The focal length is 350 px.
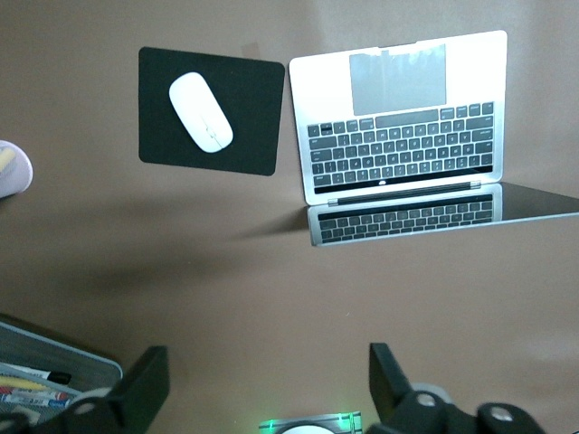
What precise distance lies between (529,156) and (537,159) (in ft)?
0.05

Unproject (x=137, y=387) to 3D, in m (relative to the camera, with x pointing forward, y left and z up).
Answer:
(0.121, 0.054, -0.058)

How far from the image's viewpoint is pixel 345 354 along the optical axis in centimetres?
62.2

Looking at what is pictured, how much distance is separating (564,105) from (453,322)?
1.240 ft

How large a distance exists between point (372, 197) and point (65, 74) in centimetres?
48.2

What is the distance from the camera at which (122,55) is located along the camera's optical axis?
0.49 m

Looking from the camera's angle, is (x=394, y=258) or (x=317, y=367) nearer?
(x=394, y=258)

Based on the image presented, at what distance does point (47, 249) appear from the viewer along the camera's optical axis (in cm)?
56.8

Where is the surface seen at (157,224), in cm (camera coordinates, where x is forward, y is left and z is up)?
(55.7, 21.4, -0.6)

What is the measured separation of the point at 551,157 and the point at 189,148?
0.55 metres

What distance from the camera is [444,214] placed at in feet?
1.32

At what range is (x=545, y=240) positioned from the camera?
0.56 metres

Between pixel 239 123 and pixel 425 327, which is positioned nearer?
pixel 239 123

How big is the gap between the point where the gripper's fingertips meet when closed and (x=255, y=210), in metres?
0.40

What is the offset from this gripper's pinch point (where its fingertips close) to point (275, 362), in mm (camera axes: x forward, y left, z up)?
(461, 20, -191)

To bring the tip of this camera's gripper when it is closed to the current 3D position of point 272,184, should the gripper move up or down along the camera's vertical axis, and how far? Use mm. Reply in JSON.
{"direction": "up", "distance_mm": 118}

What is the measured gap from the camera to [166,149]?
524mm

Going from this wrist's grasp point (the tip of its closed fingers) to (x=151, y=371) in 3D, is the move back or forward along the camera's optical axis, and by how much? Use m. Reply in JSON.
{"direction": "back", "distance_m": 0.030}

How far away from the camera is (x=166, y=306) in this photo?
59.6cm

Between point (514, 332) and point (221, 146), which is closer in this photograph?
point (221, 146)

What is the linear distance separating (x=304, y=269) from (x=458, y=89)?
13.99 inches

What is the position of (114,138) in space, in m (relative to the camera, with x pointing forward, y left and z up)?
(0.521, 0.266, 0.123)

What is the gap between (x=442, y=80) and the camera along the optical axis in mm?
495

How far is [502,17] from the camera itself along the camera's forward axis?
477mm

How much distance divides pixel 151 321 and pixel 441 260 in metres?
0.50
